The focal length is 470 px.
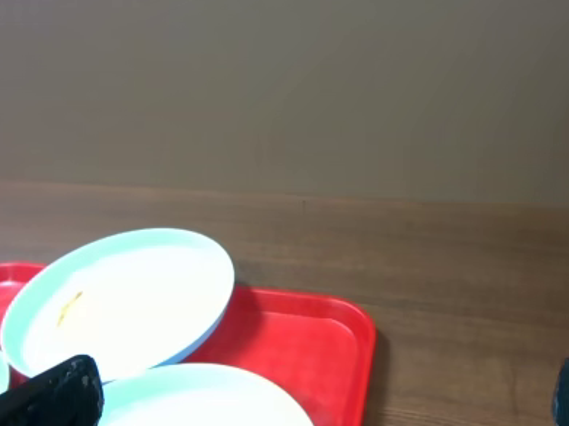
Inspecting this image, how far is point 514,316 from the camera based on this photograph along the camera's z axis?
387 mm

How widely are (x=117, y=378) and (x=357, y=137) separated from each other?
389 mm

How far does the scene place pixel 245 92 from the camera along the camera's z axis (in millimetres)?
605

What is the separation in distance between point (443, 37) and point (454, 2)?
37 millimetres

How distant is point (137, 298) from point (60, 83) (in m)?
0.394

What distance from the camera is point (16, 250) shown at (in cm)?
56.6

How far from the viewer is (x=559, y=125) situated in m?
0.512

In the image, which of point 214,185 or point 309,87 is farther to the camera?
point 214,185

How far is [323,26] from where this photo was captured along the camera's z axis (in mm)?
543

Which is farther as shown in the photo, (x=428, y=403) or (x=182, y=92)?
(x=182, y=92)

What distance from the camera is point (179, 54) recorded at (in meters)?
0.608

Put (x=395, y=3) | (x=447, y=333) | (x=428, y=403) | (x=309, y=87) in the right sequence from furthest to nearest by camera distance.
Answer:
(x=309, y=87) → (x=395, y=3) → (x=447, y=333) → (x=428, y=403)

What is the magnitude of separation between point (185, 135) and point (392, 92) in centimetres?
28.6

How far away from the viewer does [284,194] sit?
652mm

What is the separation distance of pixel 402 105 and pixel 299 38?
14.6 centimetres

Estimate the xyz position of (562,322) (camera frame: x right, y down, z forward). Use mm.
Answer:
(232, 91, 374)

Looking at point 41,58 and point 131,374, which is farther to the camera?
point 41,58

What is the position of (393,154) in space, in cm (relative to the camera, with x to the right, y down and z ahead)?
(13.8, -7.3, 58.3)

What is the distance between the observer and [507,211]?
560 mm

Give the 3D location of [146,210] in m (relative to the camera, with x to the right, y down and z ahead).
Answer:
(-0.180, -0.004, 0.641)

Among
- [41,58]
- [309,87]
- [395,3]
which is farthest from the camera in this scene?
[41,58]

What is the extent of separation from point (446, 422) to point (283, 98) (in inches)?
16.56

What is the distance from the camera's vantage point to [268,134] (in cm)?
62.1
